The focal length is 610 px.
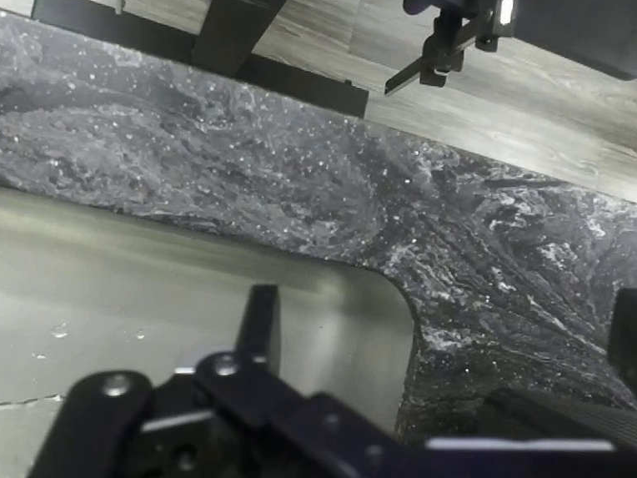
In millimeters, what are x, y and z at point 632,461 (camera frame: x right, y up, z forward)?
(49, -34, 93)

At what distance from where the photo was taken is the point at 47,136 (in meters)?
0.313

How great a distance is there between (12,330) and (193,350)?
0.126 meters

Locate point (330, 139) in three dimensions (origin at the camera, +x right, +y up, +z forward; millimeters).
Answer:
(7, 57, 350)

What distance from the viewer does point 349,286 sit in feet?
1.528

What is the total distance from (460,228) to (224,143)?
152mm

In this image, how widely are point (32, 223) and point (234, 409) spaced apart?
37.9cm

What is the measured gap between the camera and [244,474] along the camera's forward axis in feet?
0.378

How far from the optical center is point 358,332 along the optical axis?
467 millimetres

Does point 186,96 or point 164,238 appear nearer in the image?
point 186,96

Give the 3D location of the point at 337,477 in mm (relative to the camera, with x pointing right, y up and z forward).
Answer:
(3, -32, 82)

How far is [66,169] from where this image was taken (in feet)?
1.035

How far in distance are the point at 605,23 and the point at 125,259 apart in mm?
417

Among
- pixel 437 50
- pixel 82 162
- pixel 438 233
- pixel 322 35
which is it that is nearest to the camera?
pixel 82 162

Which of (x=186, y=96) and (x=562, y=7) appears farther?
(x=562, y=7)

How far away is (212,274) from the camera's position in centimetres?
46.6

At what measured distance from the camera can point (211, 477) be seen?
117mm

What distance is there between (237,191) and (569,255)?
222 millimetres

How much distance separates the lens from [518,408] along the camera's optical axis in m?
0.310

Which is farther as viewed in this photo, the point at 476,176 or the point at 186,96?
the point at 476,176

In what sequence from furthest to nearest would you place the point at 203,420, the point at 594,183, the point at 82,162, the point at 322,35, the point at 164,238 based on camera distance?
the point at 594,183, the point at 322,35, the point at 164,238, the point at 82,162, the point at 203,420

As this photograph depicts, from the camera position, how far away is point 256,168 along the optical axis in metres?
0.340

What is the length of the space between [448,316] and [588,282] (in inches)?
4.16
